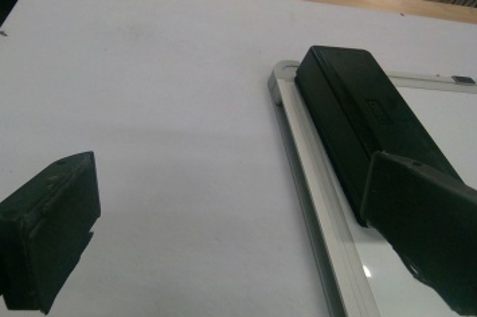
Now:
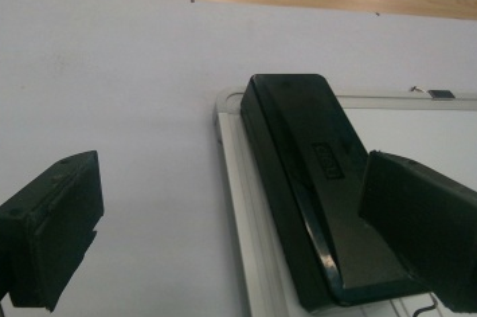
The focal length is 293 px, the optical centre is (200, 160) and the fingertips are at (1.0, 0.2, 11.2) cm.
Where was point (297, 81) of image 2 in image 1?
[349, 53]
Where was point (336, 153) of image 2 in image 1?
[385, 107]
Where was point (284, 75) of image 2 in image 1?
[337, 48]
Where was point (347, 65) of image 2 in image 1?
[379, 53]
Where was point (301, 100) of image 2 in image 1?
[353, 67]
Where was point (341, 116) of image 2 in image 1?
[388, 82]
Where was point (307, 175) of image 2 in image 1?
[363, 120]
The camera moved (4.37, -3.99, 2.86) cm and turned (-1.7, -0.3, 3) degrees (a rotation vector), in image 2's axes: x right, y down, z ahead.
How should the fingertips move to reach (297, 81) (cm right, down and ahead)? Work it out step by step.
Same point in image 1: (349, 53)
Lens distortion: small
Without the rotation = (349, 53) rotated by (1.7, 0.3, -3) degrees = (347, 35)
Parallax in x = 347 - 297 = 50 px
Pixels from centre = 347 - 200 = 147 px
Depth = (focal length · move right - pixels from centre · move ahead) / parallax = (293 · 4.37 - 147 · 2.86) / 50 = (1280.41 - 420.42) / 50 = 859.99 / 50 = 17.2 cm
Right of the camera = (x - centre x) · depth / focal length = (297 - 200) · 17.2 / 293 = 5.7 cm
Down from the camera = (y - centre y) · depth / focal length = (81 - 160) · 17.2 / 293 = -4.6 cm
Offset = (right, down, depth) - fingertips = (5.7, -4.6, 17.2) - (1.0, 0.2, 11.2) = (4.7, -4.8, 6.0) cm
Is that point where the fingertips would close? no
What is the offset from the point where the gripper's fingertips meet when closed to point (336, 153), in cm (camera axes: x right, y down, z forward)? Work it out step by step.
Same point in image 1: (385, 107)
Lens distortion: small
Without the rotation = (385, 107) rotated by (1.7, 0.3, -3) degrees = (385, 88)
Parallax in y = 88 - 153 = -65 px
Pixels from centre = 88 - 160 = -72 px
Depth = (focal length · move down - pixels from centre · move ahead) / parallax = (293 · (-3.99) - (-72) · 2.86) / (-65) = (-1169.07 - (-205.92)) / (-65) = -963.15 / (-65) = 14.8 cm
Right of the camera = (x - centre x) · depth / focal length = (336 - 200) · 14.8 / 293 = 6.9 cm
Down from the camera = (y - centre y) · depth / focal length = (153 - 160) · 14.8 / 293 = -0.4 cm
Offset = (right, down, depth) - fingertips = (6.9, -0.4, 14.8) - (1.0, 0.2, 11.2) = (5.9, -0.6, 3.6) cm
Is that point where the fingertips would close? no
